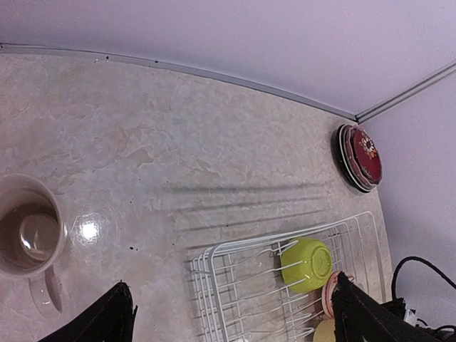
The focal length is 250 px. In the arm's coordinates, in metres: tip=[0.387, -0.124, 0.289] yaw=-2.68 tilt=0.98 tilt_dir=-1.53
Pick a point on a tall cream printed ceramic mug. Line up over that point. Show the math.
Tall cream printed ceramic mug: pixel (33, 234)
Where the gripper would land: (127, 276)
Offset right in the image ≈ -0.141 m
Offset up in the image ≈ 0.039 m
Image right, in the arm's axes = (cos(yaw), sin(yaw)) = (cos(-2.68), sin(-2.68)) = (-0.895, -0.445)
Image up, in the arm's axes = (-sin(yaw), cos(yaw)) = (0.445, -0.895)
Move = offset right × image right + offset up × image up = -0.141 × (-0.895, -0.445) + 0.039 × (0.445, -0.895) = (0.144, 0.028) m
New position = tip + move = (0.387, -0.124) + (0.144, 0.028) = (0.531, -0.096) m
Length of the move = √(0.144² + 0.028²) = 0.147 m
Already lined up (within 0.02 m)? 0.147 ≥ 0.02, so no
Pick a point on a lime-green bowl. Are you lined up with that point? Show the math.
Lime-green bowl: pixel (314, 268)
Where the gripper would land: (127, 276)
Offset right in the image ≈ 0.293 m
Offset up in the image ≈ 0.008 m
Image right, in the arm's axes = (cos(yaw), sin(yaw)) = (cos(-2.68), sin(-2.68)) = (-0.895, -0.445)
Image up, in the arm's axes = (-sin(yaw), cos(yaw)) = (0.445, -0.895)
Move = offset right × image right + offset up × image up = 0.293 × (-0.895, -0.445) + 0.008 × (0.445, -0.895) = (-0.259, -0.138) m
New position = tip + move = (0.387, -0.124) + (-0.259, -0.138) = (0.128, -0.262) m
Length of the move = √((-0.259)² + (-0.138)²) = 0.293 m
Lined up (within 0.02 m)? 0.293 ≥ 0.02, so no
